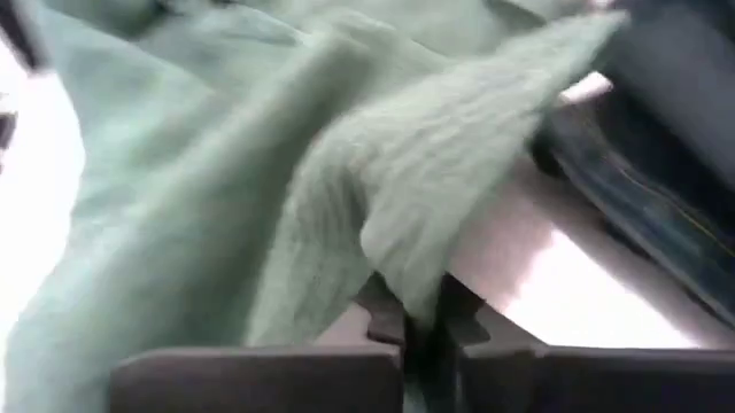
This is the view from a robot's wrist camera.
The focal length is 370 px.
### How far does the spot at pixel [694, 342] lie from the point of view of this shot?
Estimated at 113mm.

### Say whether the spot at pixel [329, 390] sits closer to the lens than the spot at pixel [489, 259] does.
yep

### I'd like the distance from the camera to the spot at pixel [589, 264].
136mm.

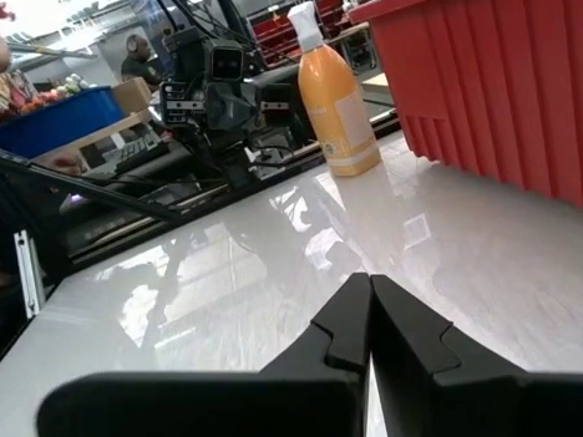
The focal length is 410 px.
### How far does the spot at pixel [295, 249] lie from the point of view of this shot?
Estimated at 492mm.

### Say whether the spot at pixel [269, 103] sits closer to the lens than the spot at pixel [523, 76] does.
nope

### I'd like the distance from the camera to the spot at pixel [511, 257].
326mm.

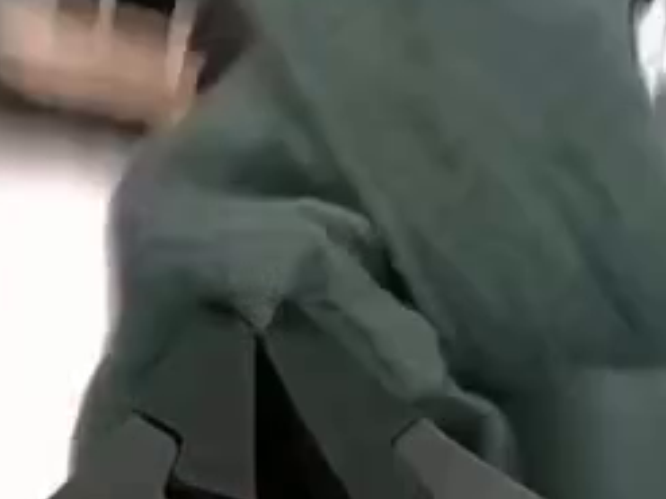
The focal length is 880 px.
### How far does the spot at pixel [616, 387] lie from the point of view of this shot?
Estimated at 140mm.

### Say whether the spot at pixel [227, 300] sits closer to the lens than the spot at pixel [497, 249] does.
yep

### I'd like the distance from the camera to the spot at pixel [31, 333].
536mm.

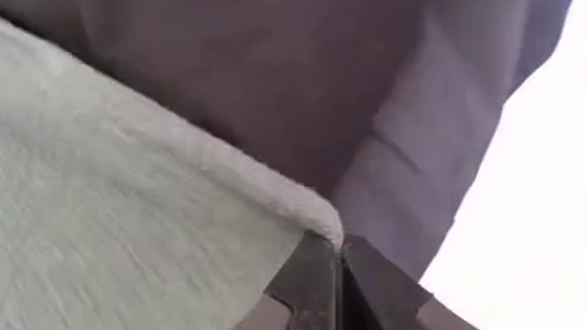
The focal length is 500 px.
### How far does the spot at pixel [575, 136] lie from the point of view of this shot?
Estimated at 269mm.

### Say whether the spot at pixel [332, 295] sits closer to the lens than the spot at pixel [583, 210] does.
yep

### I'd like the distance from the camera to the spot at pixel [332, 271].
84mm.

